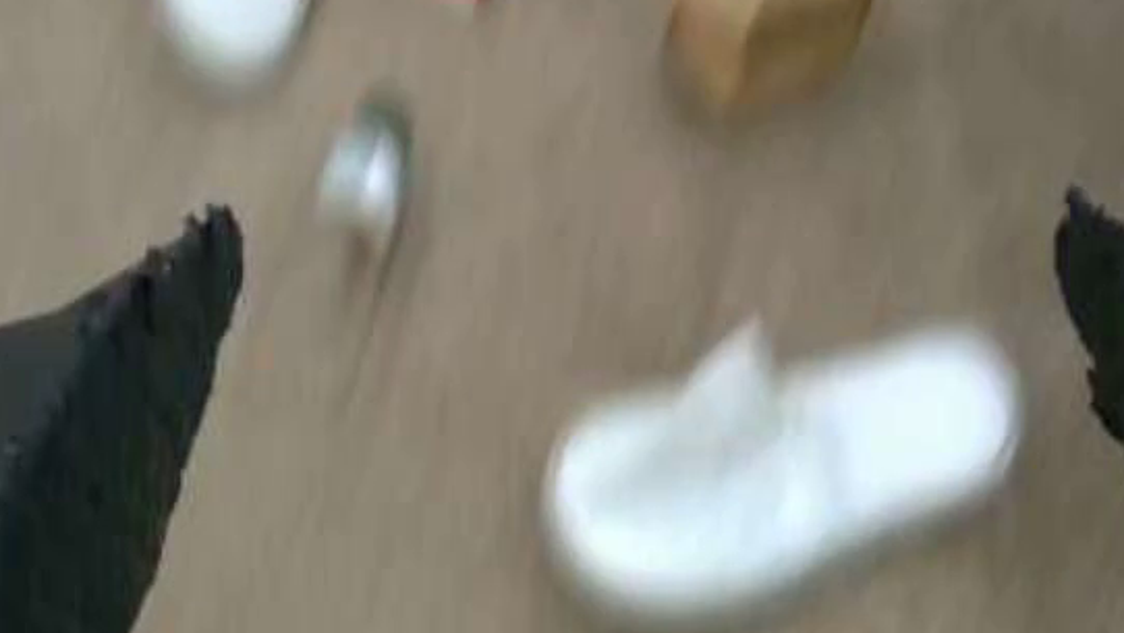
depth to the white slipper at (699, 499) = 0.515 meters
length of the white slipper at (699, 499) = 0.263 meters
